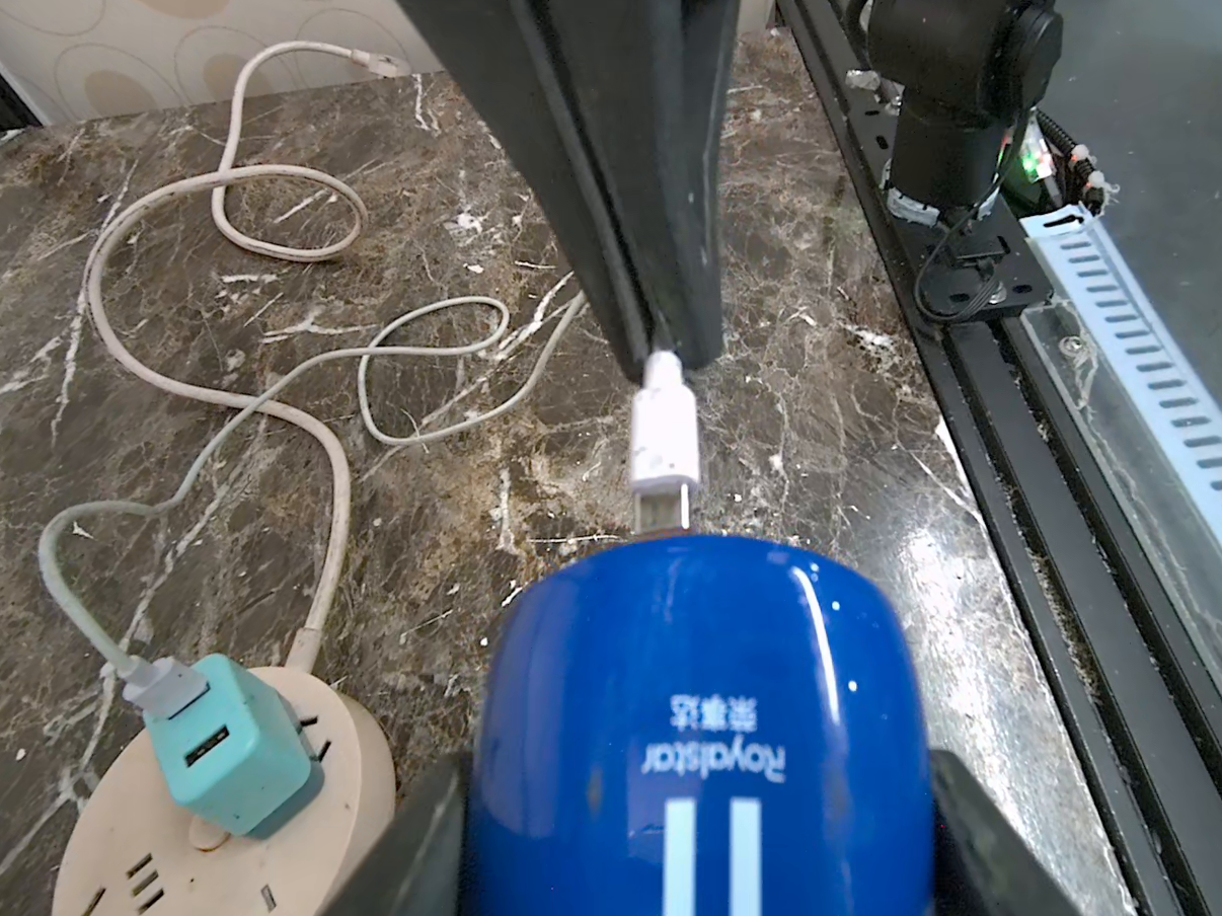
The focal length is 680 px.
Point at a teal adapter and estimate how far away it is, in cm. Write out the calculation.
Pixel: (234, 755)
Edges: (186, 705), (283, 804)
Span in the image = sqrt((283 - 186)^2 + (804 - 705)^2) = 139 px
Actual span: about 4.2 cm
Distance from the camera = focal length * actual span / span in the image = 680 * 4.2 / 139 = 20.5 cm
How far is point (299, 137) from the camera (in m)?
0.549
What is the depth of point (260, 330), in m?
0.418
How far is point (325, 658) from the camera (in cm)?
29.6
